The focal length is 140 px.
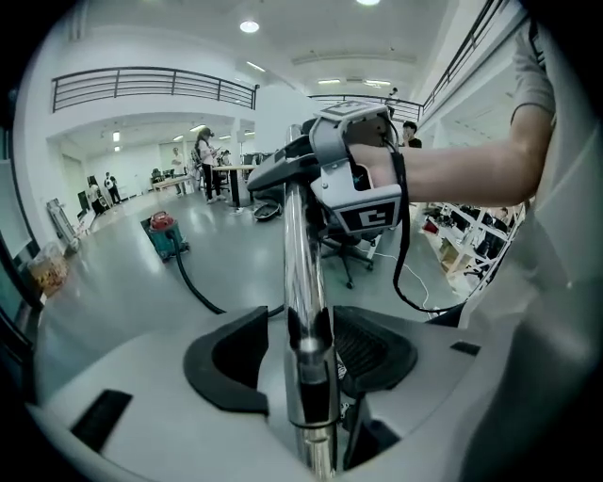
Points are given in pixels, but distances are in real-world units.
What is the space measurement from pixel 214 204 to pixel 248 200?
75.0 centimetres

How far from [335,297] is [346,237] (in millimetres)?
480

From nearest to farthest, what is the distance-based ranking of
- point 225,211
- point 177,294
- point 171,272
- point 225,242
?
point 177,294 < point 171,272 < point 225,242 < point 225,211

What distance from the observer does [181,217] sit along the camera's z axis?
6.977 feet

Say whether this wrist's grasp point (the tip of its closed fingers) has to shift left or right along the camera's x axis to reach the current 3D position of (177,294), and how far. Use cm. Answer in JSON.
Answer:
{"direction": "left", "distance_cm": 102.6}

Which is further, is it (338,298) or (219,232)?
(219,232)

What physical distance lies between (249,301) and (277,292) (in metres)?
0.227

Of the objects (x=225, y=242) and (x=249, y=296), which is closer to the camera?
(x=249, y=296)

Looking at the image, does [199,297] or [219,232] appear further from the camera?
[219,232]

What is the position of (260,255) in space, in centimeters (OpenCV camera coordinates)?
(-42.8, 19.0, 144.9)

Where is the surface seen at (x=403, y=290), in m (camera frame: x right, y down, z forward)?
(0.956, 0.497, 1.119)

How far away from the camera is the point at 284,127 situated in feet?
13.534

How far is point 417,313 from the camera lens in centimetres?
89.4

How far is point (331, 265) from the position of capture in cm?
138.2

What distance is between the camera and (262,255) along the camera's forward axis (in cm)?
145.1

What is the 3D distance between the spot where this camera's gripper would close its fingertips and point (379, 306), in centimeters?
118.0

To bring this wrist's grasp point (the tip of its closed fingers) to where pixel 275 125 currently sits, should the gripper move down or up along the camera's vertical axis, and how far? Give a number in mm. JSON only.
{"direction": "up", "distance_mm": 3983}

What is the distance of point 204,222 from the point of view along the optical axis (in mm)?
2003

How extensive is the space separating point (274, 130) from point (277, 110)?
2.376ft

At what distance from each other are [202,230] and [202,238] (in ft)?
0.856

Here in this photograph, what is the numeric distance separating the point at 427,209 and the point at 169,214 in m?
5.279

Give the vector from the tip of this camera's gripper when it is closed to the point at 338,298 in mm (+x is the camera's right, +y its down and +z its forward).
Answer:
(285, 432, 942)

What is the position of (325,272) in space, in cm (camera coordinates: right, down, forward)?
(22.5, 32.9, 129.9)

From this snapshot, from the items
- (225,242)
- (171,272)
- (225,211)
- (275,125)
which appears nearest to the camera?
(171,272)

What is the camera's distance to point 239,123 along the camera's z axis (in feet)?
13.428

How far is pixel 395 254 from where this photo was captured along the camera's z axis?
162.5cm

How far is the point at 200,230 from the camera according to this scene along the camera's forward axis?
1796 millimetres
